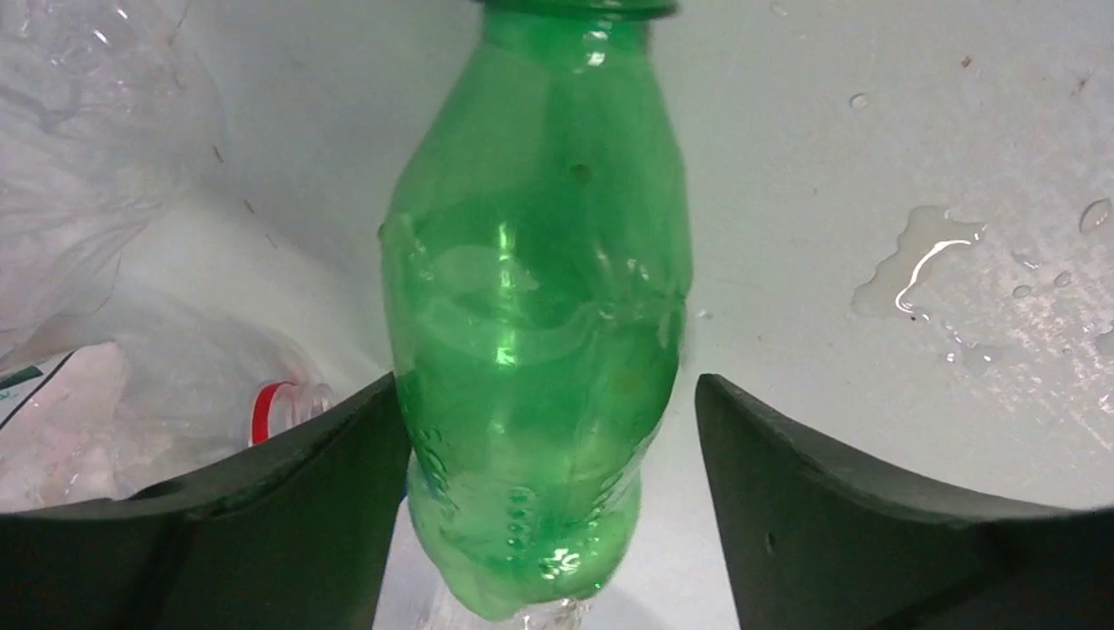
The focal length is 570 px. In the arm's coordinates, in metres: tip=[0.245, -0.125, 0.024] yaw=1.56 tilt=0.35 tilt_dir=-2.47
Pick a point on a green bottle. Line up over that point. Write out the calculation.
Green bottle: pixel (535, 232)
Spot straight below the gripper: (551, 383)
Error right in the image ≈ 0.004 m
Error up in the image ≈ 0.059 m
Image right, in the arm's axes = (cos(yaw), sin(yaw)) = (cos(1.56), sin(1.56)) = (0.011, 1.000)
Image up, in the arm's axes = (-sin(yaw), cos(yaw)) = (-1.000, 0.011)
Move = error right × image right + error up × image up = 0.004 × (0.011, 1.000) + 0.059 × (-1.000, 0.011) = (-0.059, 0.005) m
New position = tip + move = (0.245, -0.125) + (-0.059, 0.005) = (0.186, -0.120) m
Distance to move = √((-0.059)² + 0.005²) = 0.059 m
Lined up already (within 0.02 m)? 0.059 ≥ 0.02, so no
